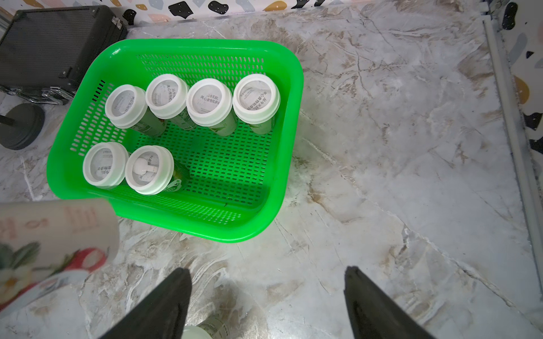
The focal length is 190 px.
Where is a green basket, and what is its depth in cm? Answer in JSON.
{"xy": [227, 205], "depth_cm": 32.3}
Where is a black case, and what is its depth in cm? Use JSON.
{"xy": [53, 40], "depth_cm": 44.0}
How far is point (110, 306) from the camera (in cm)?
32.2
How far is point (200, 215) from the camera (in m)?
0.264
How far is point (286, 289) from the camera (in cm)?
28.1
